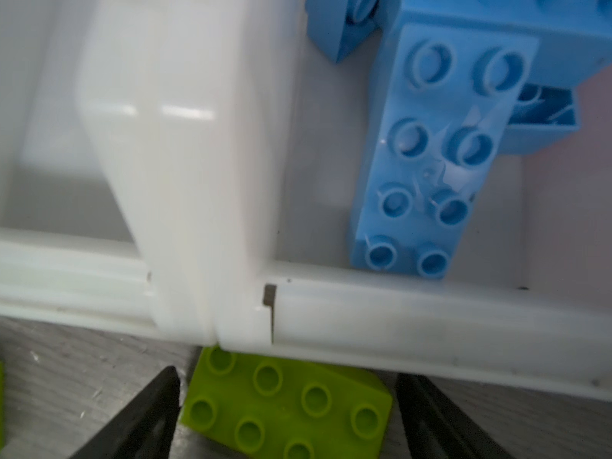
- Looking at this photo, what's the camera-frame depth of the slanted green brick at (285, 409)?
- 82 mm
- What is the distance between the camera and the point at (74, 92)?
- 112 mm
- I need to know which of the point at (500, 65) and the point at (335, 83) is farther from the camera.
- The point at (335, 83)
